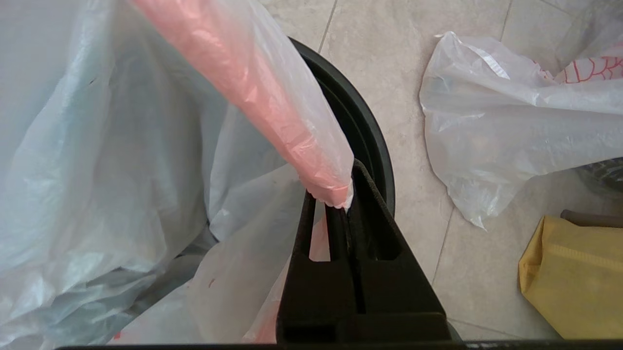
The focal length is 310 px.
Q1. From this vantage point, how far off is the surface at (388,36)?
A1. ~526mm

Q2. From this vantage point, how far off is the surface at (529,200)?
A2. ~560mm

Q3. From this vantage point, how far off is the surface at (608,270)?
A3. ~437mm

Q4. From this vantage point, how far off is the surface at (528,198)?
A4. ~560mm

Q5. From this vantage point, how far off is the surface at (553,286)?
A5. ~496mm

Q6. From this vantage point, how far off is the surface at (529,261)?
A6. ~544mm

